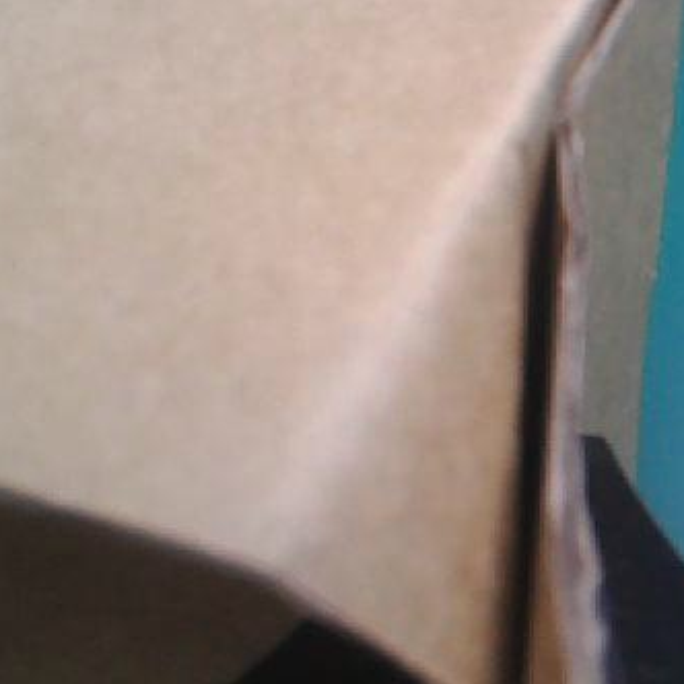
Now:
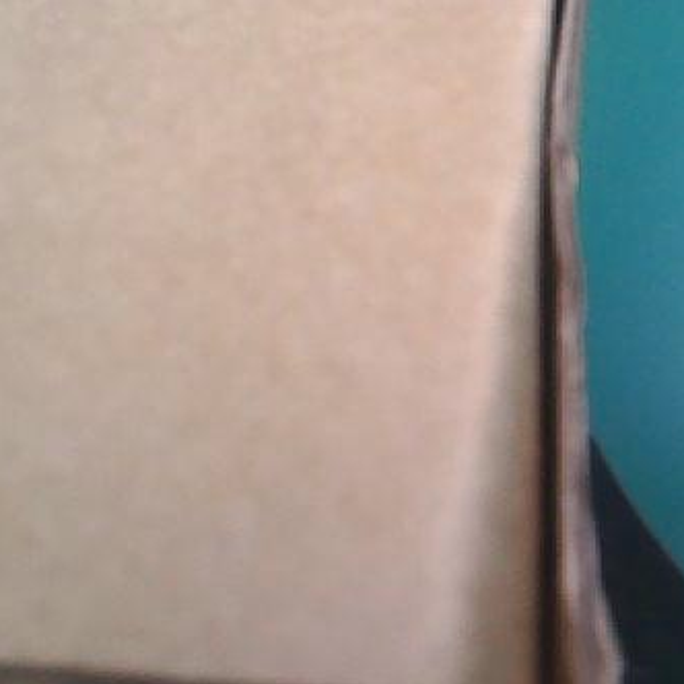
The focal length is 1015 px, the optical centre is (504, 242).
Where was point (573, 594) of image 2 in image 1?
on the gripper
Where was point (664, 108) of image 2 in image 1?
out of view
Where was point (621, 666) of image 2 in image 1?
on the gripper
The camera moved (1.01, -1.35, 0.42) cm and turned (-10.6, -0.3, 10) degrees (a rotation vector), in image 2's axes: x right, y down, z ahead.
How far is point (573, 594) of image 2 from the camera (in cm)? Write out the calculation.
Match in image 1: it moves with the camera, so can't triangulate
Estimated depth ≈ 8.5 cm
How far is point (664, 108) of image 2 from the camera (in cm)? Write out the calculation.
Match in image 1: out of view, so can't triangulate
Estimated depth ≈ 27.2 cm
